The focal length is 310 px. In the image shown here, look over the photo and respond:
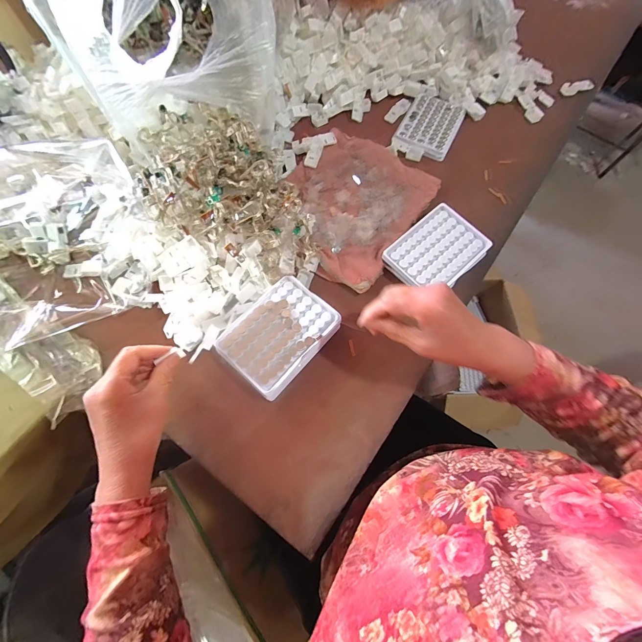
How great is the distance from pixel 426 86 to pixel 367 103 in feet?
0.371

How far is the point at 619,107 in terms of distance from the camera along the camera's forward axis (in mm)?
1374

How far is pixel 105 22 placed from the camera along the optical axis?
1.047 ft

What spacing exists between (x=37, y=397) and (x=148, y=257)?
7.64 inches

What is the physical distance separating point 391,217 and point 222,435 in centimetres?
36.9

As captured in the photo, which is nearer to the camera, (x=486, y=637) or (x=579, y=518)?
(x=486, y=637)

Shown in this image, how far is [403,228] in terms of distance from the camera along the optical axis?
1.485 ft

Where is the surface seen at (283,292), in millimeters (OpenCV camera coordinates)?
(-47, -36, 393)

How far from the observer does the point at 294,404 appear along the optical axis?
0.378 meters

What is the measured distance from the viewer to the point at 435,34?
20.96 inches

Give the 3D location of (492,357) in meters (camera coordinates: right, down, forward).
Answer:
(0.157, 0.033, 0.286)

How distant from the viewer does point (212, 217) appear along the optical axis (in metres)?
0.387

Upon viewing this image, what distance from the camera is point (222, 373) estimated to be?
0.384m

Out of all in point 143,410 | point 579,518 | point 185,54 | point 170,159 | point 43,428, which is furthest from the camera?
point 185,54

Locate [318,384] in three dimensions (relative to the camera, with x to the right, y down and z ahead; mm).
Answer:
(-3, 79, 386)

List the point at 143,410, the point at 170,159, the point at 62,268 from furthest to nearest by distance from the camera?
the point at 62,268 → the point at 170,159 → the point at 143,410

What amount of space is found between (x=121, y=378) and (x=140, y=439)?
58mm

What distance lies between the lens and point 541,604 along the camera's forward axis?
17.4 cm

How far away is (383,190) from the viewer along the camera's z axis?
0.479 m

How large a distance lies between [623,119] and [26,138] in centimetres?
214.0

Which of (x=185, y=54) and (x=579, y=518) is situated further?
(x=185, y=54)

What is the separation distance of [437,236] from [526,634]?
401 mm

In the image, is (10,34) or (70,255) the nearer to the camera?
(70,255)
